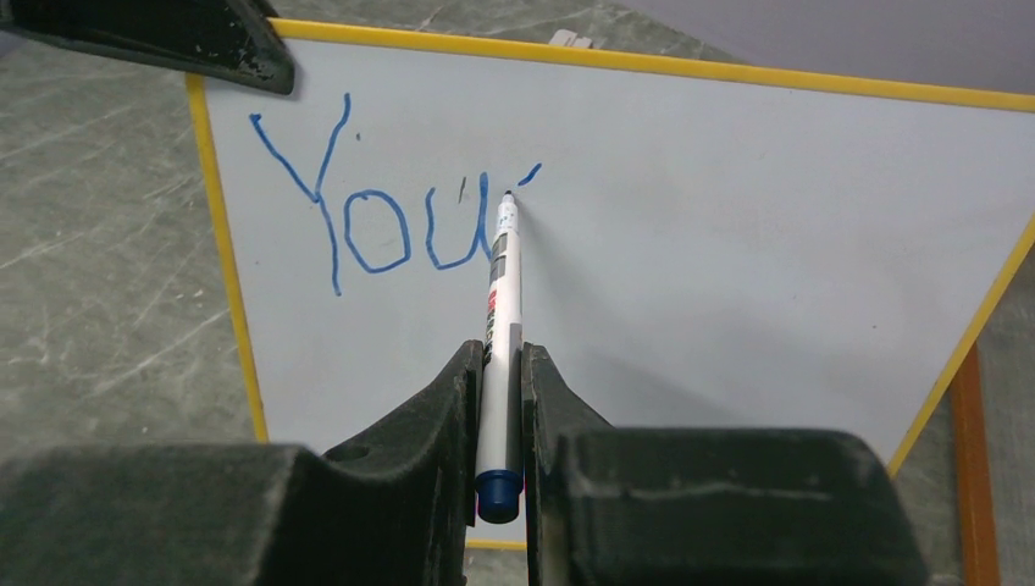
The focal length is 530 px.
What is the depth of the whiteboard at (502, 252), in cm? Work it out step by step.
Real size: about 34.3 cm
Endpoints: (216, 228), (999, 295)
Size in the image = sqrt((999 - 216)^2 + (295 - 228)^2) = 786 px
Depth = focal length * real size / size in the image = 530 * 34.3 / 786 = 23.1 cm
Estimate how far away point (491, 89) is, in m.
0.196
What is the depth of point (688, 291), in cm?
23.4
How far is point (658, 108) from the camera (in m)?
0.197
